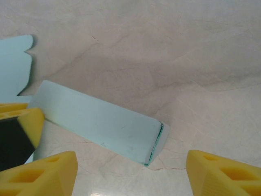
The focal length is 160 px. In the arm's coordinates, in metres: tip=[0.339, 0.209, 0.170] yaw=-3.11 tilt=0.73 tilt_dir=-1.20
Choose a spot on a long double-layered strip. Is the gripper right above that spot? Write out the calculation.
Long double-layered strip: pixel (101, 122)
Where the gripper would land: (147, 150)
Error right in the image ~ -0.044 m
Error up in the image ~ 0.026 m
Image right, in the arm's axes = (cos(yaw), sin(yaw)) = (cos(-3.11), sin(-3.11)) = (-1.000, -0.032)
Image up, in the arm's axes = (-sin(yaw), cos(yaw)) = (0.032, -1.000)
Move = error right * image right + error up * image up = -0.044 * (-1.000, -0.032) + 0.026 * (0.032, -1.000) = (0.045, -0.025) m
Goal = tip + move = (0.339, 0.209) + (0.045, -0.025) = (0.384, 0.184) m
Length of the move = sqrt(0.045**2 + (-0.025)**2) = 0.051 m
Lined up (within 0.02 m)? 0.051 >= 0.02, so no
